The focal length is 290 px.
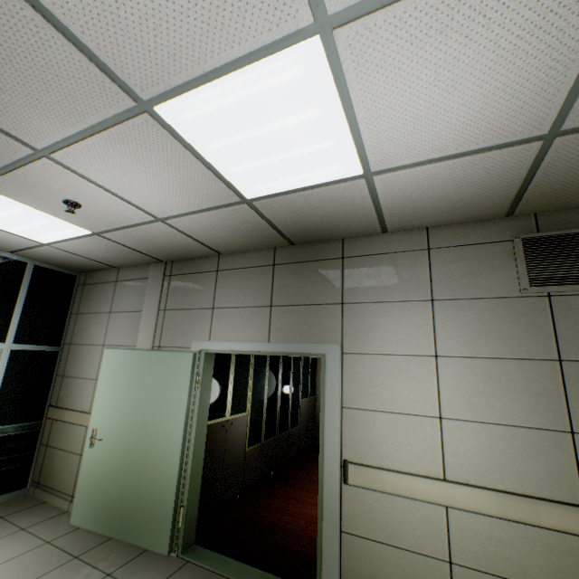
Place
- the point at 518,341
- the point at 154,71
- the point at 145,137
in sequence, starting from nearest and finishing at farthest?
the point at 154,71 → the point at 145,137 → the point at 518,341

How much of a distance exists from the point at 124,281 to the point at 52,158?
2.65 m

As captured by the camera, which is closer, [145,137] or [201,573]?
[145,137]

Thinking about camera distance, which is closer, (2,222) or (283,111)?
(283,111)

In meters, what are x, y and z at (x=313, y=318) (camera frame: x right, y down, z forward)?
(0.25, 0.31, 3.01)

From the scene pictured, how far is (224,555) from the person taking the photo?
3045 millimetres

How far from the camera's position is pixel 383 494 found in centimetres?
238

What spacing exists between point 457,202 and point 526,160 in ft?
1.70

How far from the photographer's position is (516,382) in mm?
2203

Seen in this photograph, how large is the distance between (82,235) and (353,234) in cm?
308

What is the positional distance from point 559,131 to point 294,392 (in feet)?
19.1

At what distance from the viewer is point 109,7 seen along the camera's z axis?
112 centimetres

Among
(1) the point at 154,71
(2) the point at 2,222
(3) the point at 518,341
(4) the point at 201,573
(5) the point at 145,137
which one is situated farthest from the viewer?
(2) the point at 2,222

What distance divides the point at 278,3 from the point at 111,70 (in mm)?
860

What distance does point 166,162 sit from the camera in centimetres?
200

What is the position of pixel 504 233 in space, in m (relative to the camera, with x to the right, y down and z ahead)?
(1.84, -0.48, 2.47)

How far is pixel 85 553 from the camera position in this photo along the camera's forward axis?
296 centimetres

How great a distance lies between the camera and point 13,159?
205 cm

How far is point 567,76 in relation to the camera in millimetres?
1290

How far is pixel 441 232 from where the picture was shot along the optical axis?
8.83 ft

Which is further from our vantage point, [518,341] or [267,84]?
[518,341]

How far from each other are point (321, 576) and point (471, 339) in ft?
7.63

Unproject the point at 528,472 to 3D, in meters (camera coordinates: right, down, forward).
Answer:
(1.70, 1.30, 2.05)
